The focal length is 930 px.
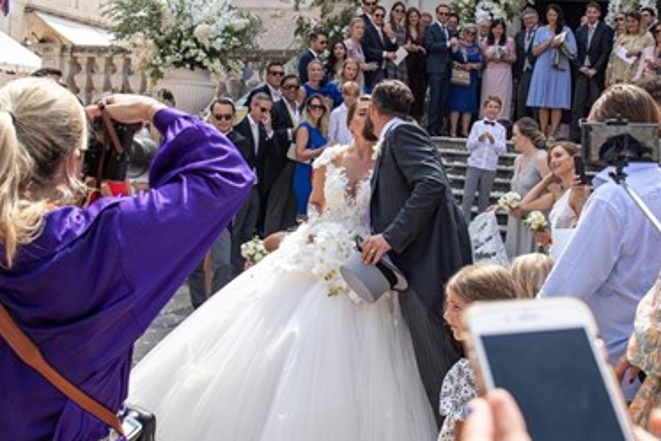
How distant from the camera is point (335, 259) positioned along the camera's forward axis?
5632mm

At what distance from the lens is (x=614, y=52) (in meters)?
12.6

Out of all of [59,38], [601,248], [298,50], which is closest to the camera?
[601,248]

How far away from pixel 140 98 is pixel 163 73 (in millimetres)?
11622

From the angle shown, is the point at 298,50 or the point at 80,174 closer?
the point at 80,174

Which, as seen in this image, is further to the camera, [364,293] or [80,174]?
[364,293]

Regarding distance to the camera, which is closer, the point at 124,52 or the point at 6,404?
the point at 6,404

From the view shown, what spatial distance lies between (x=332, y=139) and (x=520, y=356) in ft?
34.5

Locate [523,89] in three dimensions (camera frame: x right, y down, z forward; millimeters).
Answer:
(2829, -1921, 13439)

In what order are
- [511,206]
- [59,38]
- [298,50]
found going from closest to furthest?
[511,206]
[298,50]
[59,38]

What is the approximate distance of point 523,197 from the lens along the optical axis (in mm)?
9035

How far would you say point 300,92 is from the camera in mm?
12561

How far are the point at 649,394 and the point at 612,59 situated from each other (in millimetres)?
10218

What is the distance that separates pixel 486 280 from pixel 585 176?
144cm

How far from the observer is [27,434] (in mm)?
2603

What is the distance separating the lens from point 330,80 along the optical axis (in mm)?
13391

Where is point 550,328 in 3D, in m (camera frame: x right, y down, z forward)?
(0.25, 0.12, 1.07)

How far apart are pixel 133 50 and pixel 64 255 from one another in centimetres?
1227

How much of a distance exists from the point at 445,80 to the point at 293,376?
9.25 metres

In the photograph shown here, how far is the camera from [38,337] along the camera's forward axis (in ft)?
8.28

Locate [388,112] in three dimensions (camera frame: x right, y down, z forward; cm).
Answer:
(37, -68, 580)

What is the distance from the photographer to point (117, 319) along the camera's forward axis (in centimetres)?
258

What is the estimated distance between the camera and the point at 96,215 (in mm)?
2596
